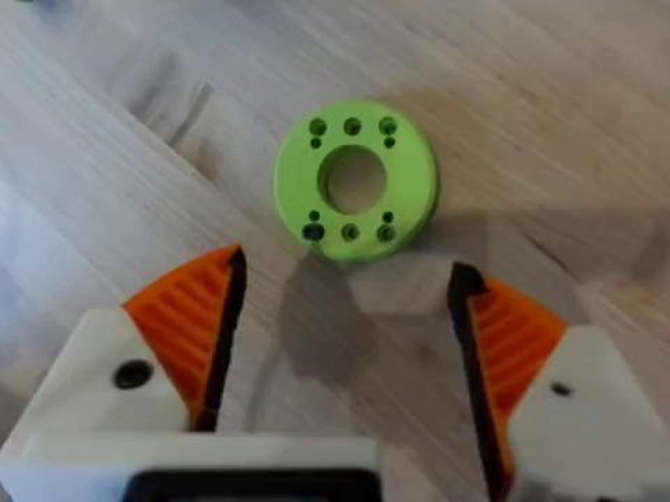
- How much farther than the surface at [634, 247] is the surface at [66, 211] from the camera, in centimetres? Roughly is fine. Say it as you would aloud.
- seven centimetres
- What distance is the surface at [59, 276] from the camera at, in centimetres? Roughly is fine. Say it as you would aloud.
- thirty-three centimetres
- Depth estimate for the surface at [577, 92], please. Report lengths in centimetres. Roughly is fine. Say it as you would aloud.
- twenty-seven centimetres
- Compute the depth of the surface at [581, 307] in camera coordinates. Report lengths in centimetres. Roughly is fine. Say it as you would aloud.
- twenty-six centimetres
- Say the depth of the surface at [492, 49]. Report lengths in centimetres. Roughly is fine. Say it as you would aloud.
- twenty-eight centimetres
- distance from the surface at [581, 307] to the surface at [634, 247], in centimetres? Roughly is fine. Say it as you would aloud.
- four centimetres
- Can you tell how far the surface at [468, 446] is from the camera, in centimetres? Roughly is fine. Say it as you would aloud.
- twenty-eight centimetres
